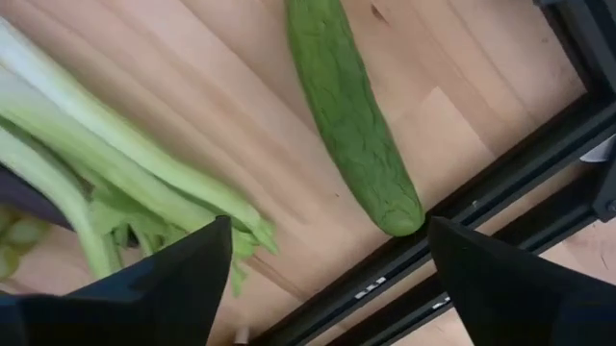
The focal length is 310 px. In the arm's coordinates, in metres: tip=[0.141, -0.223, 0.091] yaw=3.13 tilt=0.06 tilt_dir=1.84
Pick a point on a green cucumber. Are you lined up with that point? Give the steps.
Green cucumber: at (351, 114)
Going straight down, the gripper lands at: (321, 141)
Error right in the image ≈ 0.014 m
Error up in the image ≈ 0.025 m
Image right, in the arm's axes = (cos(yaw), sin(yaw)) = (cos(3.13), sin(3.13)) = (-1.000, 0.012)
Image up, in the arm's axes = (-sin(yaw), cos(yaw)) = (-0.012, -1.000)
Move = error right × image right + error up × image up = 0.014 × (-1.000, 0.012) + 0.025 × (-0.012, -1.000) = (-0.014, -0.025) m
Target = tip + move = (0.141, -0.223) + (-0.014, -0.025) = (0.127, -0.248) m
Distance to move = √((-0.014)² + (-0.025)²) = 0.029 m
Lined up (within 0.02 m)? 0.029 ≥ 0.02, so no
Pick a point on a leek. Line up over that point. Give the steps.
Leek: at (115, 164)
Going straight down, the gripper lands at: (321, 141)
Error right in the image ≈ -0.114 m
Error up in the image ≈ -0.002 m
Image right, in the arm's axes = (cos(yaw), sin(yaw)) = (cos(3.13), sin(3.13)) = (-1.000, 0.012)
Image up, in the arm's axes = (-sin(yaw), cos(yaw)) = (-0.012, -1.000)
Move = error right × image right + error up × image up = -0.114 × (-1.000, 0.012) + (-0.002) × (-0.012, -1.000) = (0.114, 0.001) m
Target = tip + move = (0.141, -0.223) + (0.114, 0.001) = (0.255, -0.222) m
Distance to move = √(0.114² + 0.001²) = 0.114 m
Lined up already (within 0.02 m)? 0.114 ≥ 0.02, so no
